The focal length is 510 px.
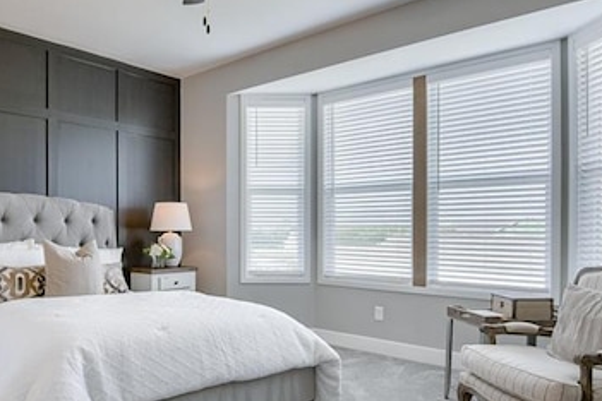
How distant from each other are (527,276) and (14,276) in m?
3.70

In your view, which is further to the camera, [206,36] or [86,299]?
[206,36]

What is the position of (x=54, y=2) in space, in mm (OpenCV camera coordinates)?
(-1811, -1444, 3643)

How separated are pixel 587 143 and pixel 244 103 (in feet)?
9.57

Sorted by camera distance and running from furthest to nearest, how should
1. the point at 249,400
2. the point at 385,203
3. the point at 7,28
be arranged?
the point at 385,203 → the point at 7,28 → the point at 249,400

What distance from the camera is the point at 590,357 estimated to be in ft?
7.86

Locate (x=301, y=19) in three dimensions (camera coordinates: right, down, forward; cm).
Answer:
(-4, -142, 428)

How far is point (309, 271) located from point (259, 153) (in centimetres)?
130

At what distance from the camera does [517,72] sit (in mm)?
4346

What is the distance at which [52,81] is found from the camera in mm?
4346

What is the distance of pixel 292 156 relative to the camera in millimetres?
5320

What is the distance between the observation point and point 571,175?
403cm

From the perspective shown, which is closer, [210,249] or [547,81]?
[547,81]

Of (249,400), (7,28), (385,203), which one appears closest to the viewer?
(249,400)

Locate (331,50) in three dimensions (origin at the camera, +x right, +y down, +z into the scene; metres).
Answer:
(0.22, -1.23, 4.52)

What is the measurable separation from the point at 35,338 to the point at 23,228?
2.26m

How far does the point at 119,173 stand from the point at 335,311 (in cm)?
252

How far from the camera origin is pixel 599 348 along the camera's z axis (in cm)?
270

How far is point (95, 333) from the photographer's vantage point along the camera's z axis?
204 cm

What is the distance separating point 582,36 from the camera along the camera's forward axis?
3.97 meters

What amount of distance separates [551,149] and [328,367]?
2.36 m

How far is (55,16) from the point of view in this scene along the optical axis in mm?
3873

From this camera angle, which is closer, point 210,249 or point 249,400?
point 249,400
